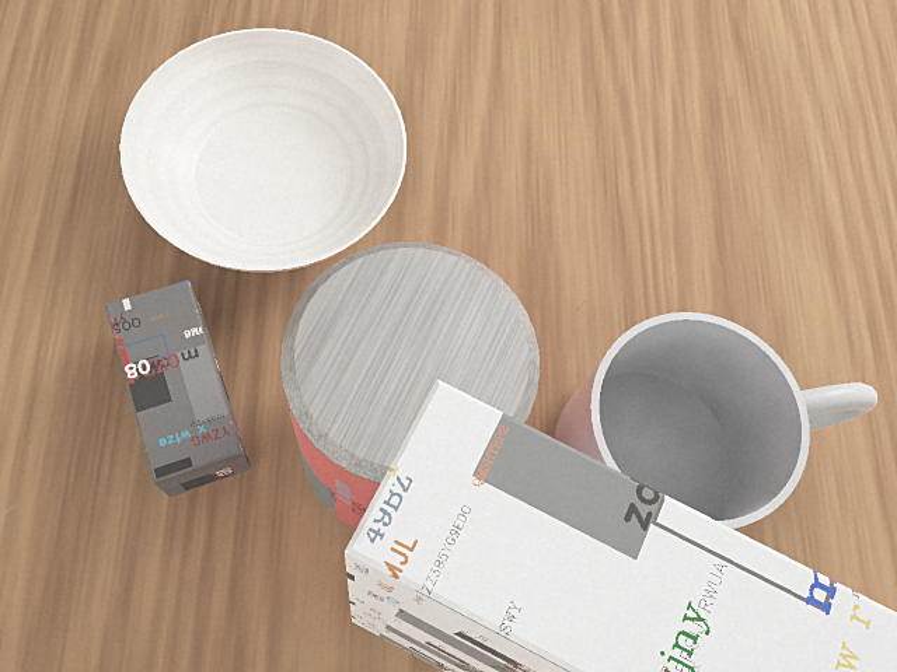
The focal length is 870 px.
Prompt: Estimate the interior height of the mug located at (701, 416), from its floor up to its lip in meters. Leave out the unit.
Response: 0.060

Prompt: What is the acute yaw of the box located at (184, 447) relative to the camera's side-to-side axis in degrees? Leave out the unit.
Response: 69

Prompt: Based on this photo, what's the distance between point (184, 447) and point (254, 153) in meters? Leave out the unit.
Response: 0.142

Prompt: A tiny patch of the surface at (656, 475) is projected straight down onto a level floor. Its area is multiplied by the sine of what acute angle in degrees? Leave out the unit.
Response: 90

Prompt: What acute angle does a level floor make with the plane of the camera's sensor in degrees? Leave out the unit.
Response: 21

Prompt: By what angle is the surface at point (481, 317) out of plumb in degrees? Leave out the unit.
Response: 90

